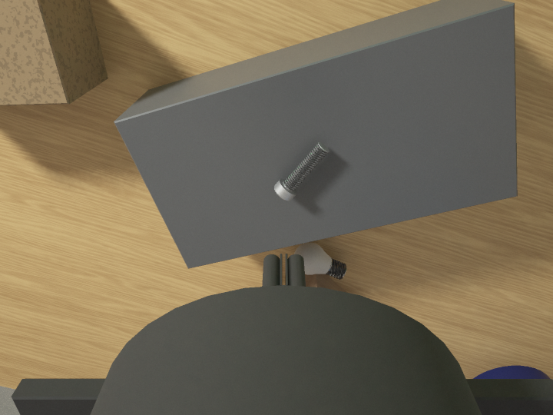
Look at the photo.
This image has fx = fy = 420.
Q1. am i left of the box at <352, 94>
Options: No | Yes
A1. Yes

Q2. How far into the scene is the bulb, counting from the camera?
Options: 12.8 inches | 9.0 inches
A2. 12.8 inches

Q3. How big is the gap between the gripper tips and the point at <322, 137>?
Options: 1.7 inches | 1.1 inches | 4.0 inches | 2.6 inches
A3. 4.0 inches

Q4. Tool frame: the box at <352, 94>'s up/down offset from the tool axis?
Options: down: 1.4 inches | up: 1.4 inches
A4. up: 1.4 inches

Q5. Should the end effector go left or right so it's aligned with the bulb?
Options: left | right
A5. right

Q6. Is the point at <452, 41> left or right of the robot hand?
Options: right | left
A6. right

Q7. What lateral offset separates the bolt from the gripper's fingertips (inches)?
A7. Right: 0.4 inches

